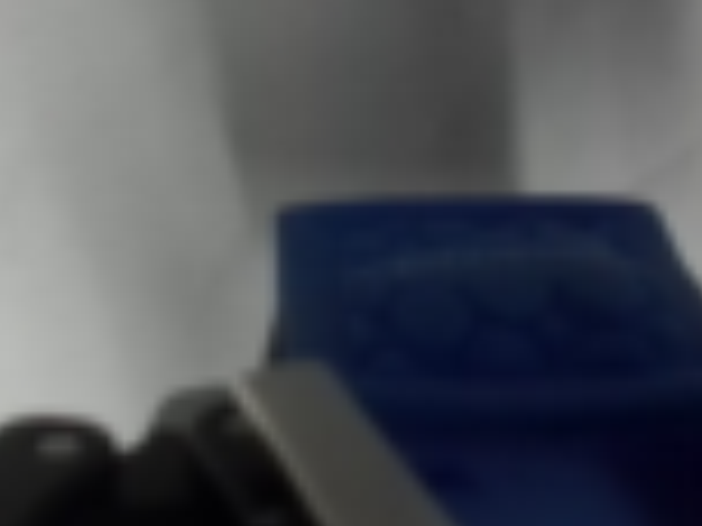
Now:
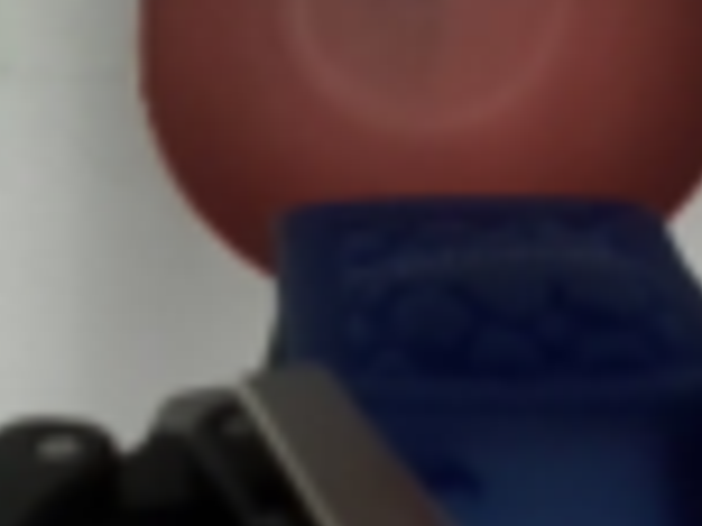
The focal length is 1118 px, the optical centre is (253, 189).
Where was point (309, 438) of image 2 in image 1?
on the gripper
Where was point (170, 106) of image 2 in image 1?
out of view
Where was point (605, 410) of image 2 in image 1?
on the gripper
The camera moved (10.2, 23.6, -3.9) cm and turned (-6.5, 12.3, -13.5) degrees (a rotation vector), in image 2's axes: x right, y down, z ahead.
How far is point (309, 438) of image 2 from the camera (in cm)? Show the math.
In image 1: it moves with the camera, so can't triangulate
Estimated depth ≈ 10.2 cm
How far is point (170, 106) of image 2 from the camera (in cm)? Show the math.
In image 1: out of view, so can't triangulate
Estimated depth ≈ 33.6 cm
